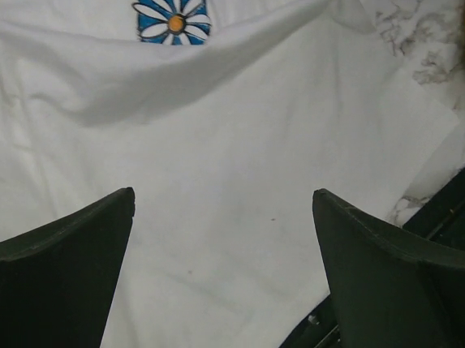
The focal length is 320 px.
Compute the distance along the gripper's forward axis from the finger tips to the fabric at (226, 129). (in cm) 14.9 centimetres
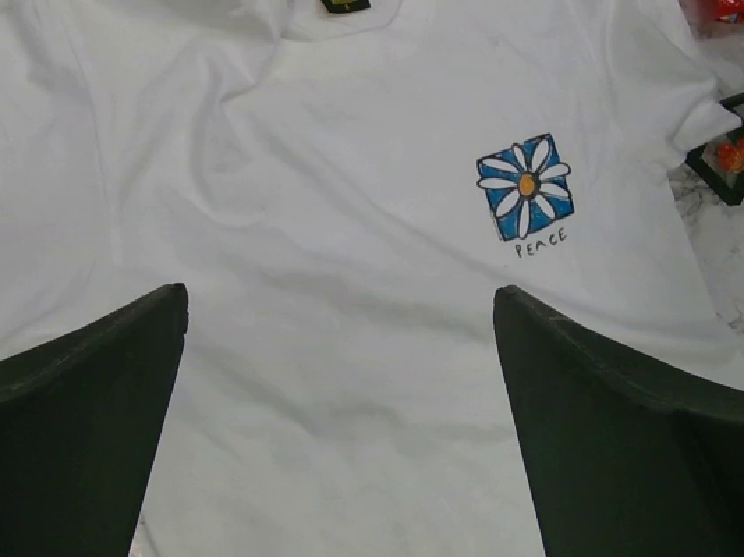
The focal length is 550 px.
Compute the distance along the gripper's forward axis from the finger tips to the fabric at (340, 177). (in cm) 18.8 centimetres
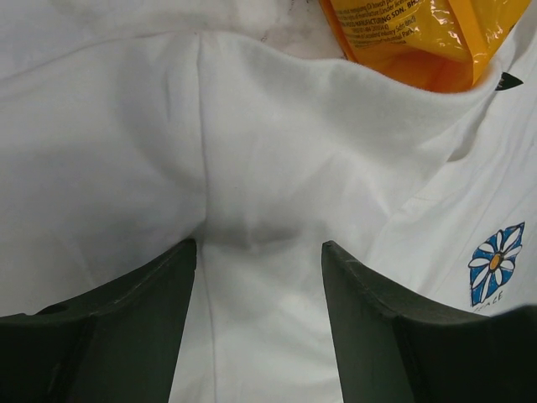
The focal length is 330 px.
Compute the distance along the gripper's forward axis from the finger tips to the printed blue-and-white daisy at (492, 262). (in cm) 8.0 centimetres
